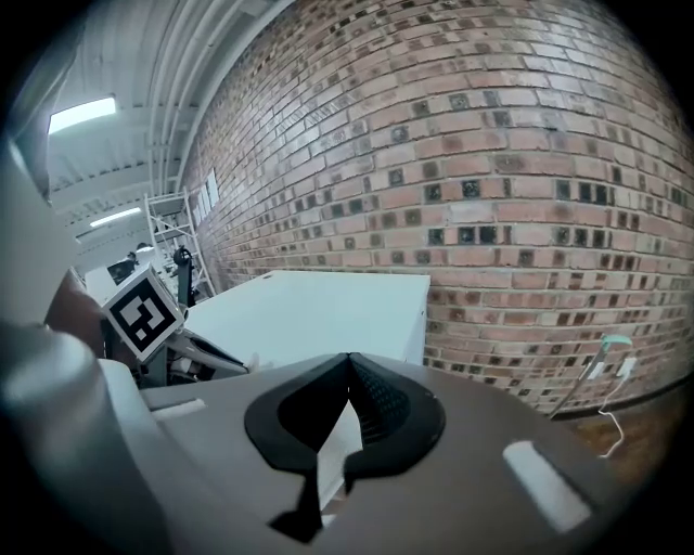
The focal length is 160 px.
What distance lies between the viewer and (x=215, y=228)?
4.219ft

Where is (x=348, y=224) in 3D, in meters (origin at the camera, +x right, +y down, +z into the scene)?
(-0.003, -0.166, 0.553)

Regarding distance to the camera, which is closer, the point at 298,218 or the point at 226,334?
the point at 226,334

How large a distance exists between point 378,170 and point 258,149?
0.675 meters

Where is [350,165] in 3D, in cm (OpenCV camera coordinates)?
(0.4, -34.5, 46.8)

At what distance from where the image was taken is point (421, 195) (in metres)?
0.401

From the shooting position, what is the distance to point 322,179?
1.768 feet

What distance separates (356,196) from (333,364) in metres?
0.511

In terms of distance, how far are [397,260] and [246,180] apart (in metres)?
0.937

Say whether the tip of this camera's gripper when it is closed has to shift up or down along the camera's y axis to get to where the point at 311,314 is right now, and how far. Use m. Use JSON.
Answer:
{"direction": "down", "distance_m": 0.045}

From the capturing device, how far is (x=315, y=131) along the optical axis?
0.479m

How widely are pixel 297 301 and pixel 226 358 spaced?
0.261 meters

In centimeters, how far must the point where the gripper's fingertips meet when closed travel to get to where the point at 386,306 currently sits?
25.4

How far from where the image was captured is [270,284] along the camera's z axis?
0.641 metres

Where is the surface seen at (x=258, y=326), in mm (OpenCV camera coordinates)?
(-216, 129, 348)

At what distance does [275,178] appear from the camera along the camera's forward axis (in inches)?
25.76

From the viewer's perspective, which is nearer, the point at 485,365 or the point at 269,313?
the point at 269,313

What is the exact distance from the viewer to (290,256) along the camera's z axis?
78.3cm

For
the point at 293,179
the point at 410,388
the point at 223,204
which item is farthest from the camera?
the point at 223,204

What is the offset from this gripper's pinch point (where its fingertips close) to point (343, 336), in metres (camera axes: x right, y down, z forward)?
(-0.004, 0.060, 0.170)

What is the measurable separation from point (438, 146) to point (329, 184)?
36.5 centimetres

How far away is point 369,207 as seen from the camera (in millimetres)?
492

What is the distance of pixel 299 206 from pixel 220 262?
1459 millimetres

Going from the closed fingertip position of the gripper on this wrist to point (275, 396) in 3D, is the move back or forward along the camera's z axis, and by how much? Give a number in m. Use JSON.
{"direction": "back", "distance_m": 0.051}

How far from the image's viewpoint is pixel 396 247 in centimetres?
49.2

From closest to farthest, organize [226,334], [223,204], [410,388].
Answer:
[410,388], [226,334], [223,204]

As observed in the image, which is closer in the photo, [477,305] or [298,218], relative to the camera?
[477,305]
